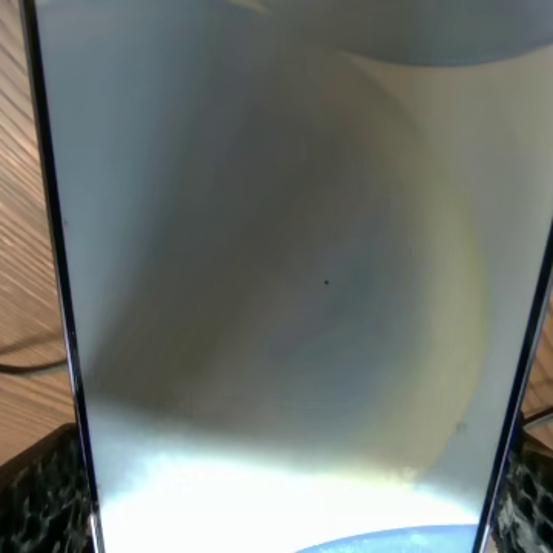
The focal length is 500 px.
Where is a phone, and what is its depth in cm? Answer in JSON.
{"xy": [311, 152], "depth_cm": 6.9}
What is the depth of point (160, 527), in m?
0.09
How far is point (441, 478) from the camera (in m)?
0.09
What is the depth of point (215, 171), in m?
0.07
